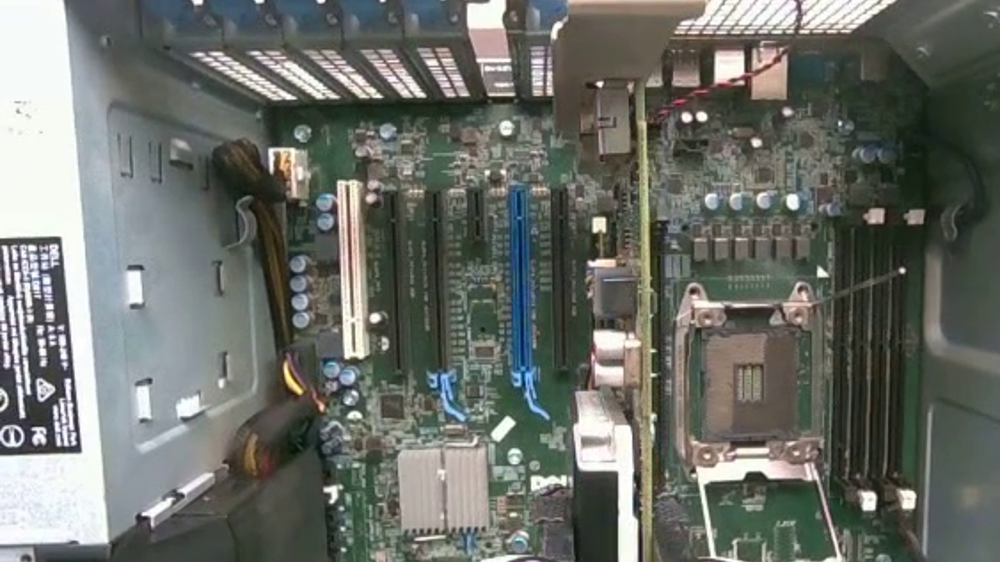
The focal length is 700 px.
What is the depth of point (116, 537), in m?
0.214
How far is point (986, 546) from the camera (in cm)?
31.5
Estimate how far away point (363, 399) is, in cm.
35.5
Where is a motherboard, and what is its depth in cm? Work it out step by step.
Pixel: (459, 255)
Edges: (293, 324), (918, 320)
Apparent size = √((918 − 293)² + (324 − 320)²) = 625 px
True size ≈ 31.8 cm
Depth = focal length × true size / apparent size = 700 × 31.8 / 625 = 35.6 cm
